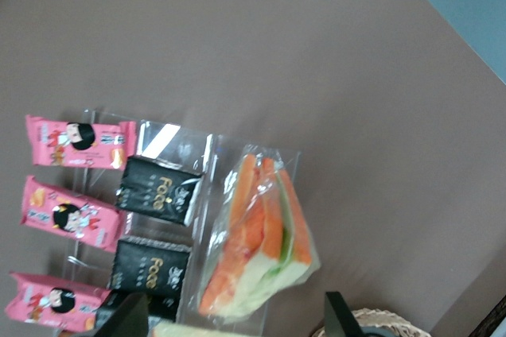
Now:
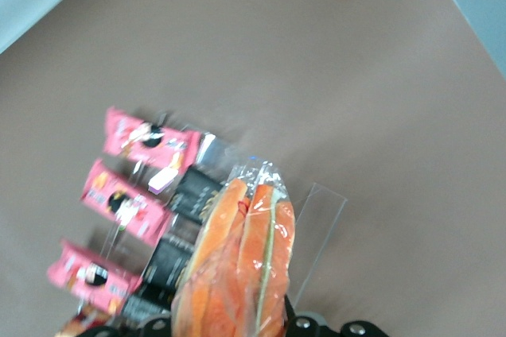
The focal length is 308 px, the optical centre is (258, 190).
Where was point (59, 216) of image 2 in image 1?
[5, 249]
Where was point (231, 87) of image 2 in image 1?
[159, 66]
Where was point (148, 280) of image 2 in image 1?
[116, 288]
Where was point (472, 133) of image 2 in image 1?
[411, 64]
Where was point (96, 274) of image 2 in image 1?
[62, 299]
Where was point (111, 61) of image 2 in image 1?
[16, 65]
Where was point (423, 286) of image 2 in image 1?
[398, 225]
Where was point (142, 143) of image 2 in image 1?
[73, 146]
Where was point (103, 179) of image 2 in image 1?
[40, 195]
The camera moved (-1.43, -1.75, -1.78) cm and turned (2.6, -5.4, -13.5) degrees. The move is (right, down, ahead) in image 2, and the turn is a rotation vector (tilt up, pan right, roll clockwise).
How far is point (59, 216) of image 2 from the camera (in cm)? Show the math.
In image 1: (5, 249)
Lens distortion: small
Corrected for the turn = (5, 249) rotated by (-2.6, 5.4, 13.5) degrees = (41, 205)
Parallax in x = 41 - 59 = -18 px
Pixels from centre = 41 - 258 = -217 px
Depth = (focal length * move right - pixels from centre * move ahead) / parallax = (308 * (-1.43) - (-217) * (-1.78)) / (-18) = (-440.44 - 386.26) / (-18) = -826.7 / (-18) = 45.9 cm
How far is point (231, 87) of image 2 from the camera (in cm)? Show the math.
In image 1: (159, 66)
Lens distortion: small
Corrected for the turn = (159, 66) rotated by (-2.6, 5.4, 13.5) degrees = (220, 69)
Parallax in y = 69 - 87 = -18 px
Pixels from centre = 69 - 190 = -121 px
Depth = (focal length * move down - pixels from centre * move ahead) / parallax = (308 * (-1.75) - (-121) * (-1.78)) / (-18) = (-539 - 215.38) / (-18) = -754.38 / (-18) = 41.9 cm
